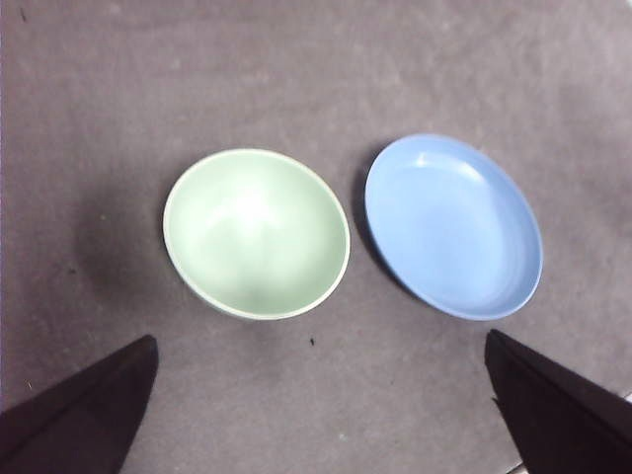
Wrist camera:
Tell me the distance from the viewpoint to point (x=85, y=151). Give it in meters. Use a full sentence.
The estimated depth of point (x=85, y=151) from the camera is 0.360 meters.
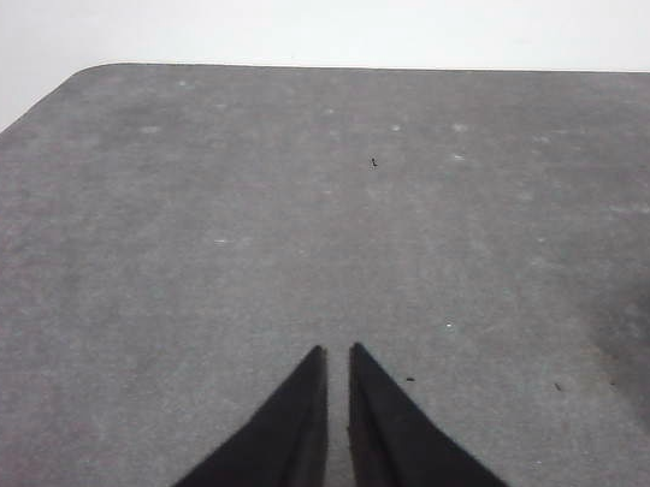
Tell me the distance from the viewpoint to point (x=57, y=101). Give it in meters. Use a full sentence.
The estimated depth of point (x=57, y=101) from the camera is 0.581 meters.
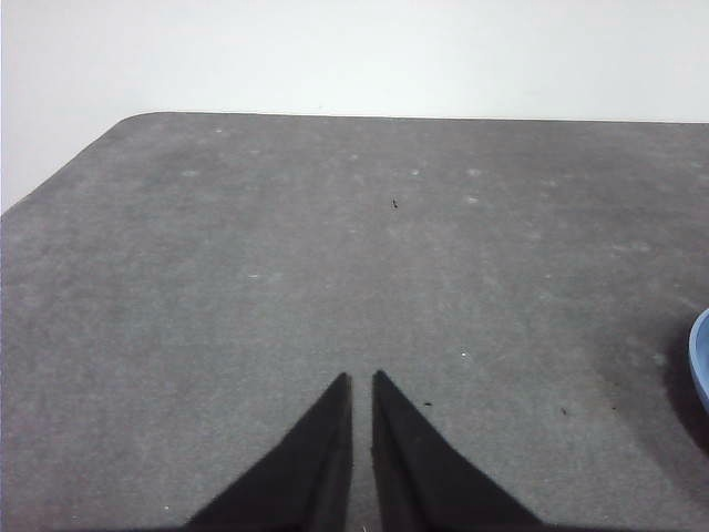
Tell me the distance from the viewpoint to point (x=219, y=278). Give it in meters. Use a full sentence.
The estimated depth of point (x=219, y=278) from the camera is 0.363 meters.
